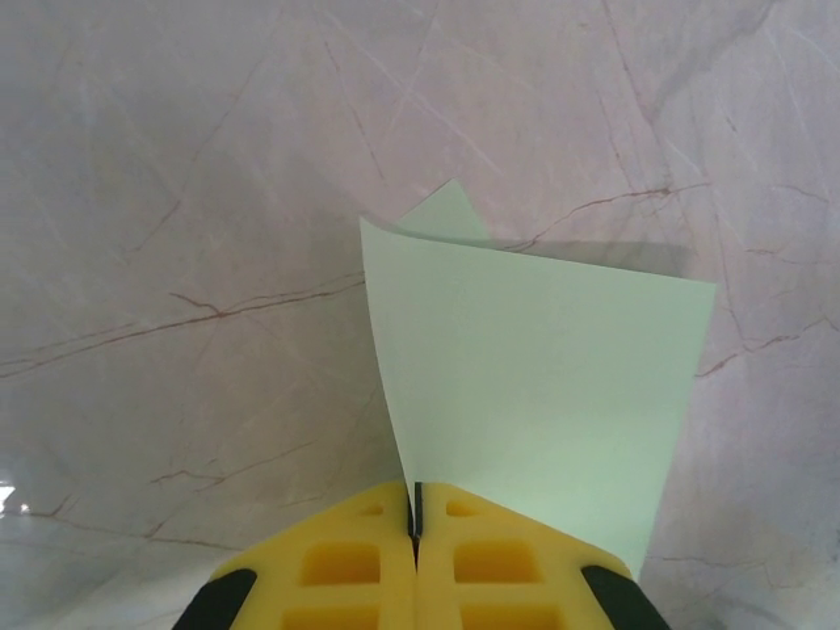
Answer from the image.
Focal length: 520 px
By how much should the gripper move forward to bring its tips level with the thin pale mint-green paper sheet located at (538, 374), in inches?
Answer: 1.1 inches
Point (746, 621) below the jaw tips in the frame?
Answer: yes
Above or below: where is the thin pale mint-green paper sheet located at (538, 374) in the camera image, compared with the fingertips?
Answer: above
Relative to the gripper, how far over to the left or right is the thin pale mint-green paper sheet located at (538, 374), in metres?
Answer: right by 0.027 metres
